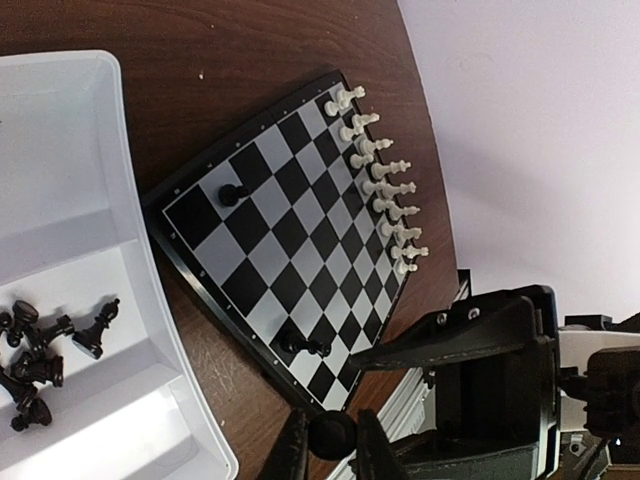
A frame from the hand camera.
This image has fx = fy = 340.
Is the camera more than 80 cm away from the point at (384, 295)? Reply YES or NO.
NO
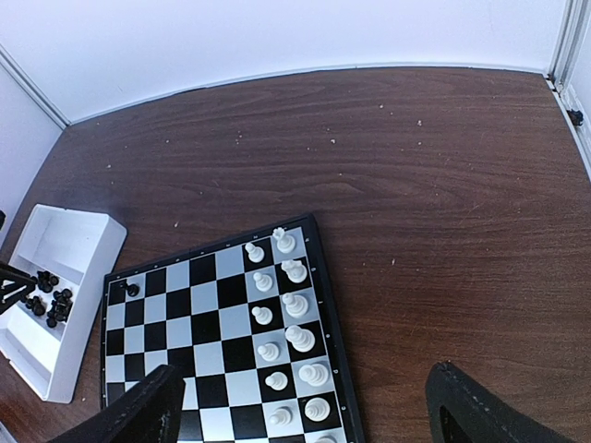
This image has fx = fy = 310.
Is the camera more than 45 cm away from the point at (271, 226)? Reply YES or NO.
NO
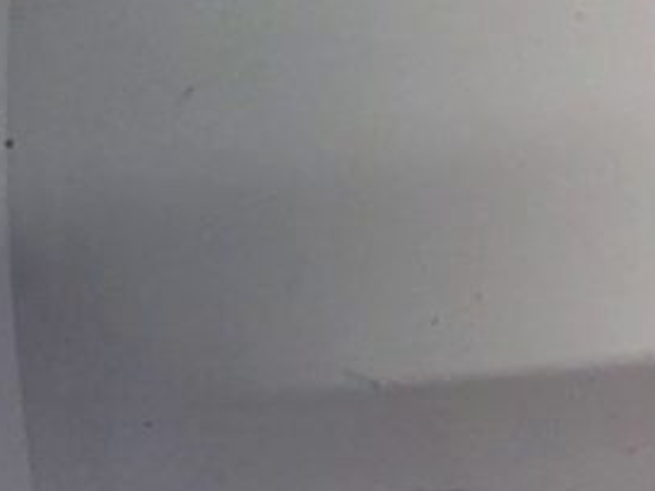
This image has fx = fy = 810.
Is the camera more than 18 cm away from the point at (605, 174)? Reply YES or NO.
NO
